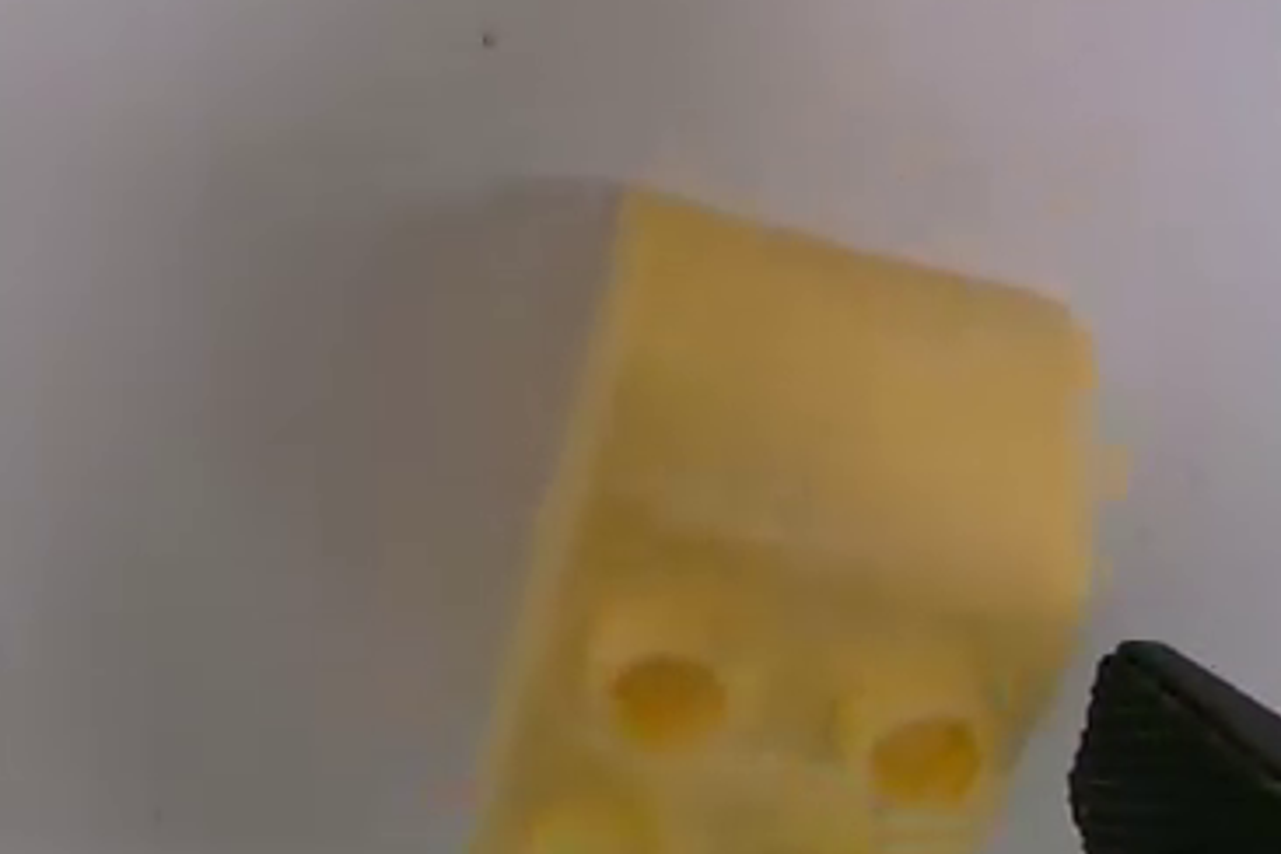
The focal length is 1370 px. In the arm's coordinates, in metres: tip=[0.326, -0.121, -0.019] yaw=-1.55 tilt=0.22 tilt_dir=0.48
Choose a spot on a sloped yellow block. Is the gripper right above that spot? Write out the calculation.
Sloped yellow block: pixel (799, 540)
Going straight down, the gripper lands at: (519, 729)
Offset right in the image ≈ 0.016 m
Offset up in the image ≈ 0.020 m
Image right, in the arm's axes = (cos(yaw), sin(yaw)) = (cos(-1.55), sin(-1.55)) = (0.021, -1.000)
Image up, in the arm's axes = (-sin(yaw), cos(yaw)) = (1.000, 0.021)
Move = offset right * image right + offset up * image up = 0.016 * (0.021, -1.000) + 0.020 * (1.000, 0.021) = (0.020, -0.016) m
New position = tip + move = (0.326, -0.121) + (0.020, -0.016) = (0.346, -0.137) m
Distance to move = sqrt(0.020^2 + (-0.016)^2) = 0.026 m
Lined up (within 0.02 m)? 0.026 >= 0.02, so no
